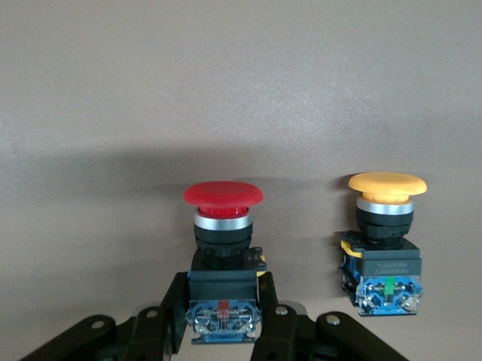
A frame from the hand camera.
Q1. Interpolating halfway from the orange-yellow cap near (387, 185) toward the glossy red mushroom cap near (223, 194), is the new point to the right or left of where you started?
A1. Left.

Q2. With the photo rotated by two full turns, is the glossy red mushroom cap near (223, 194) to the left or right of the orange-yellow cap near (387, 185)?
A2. Left.

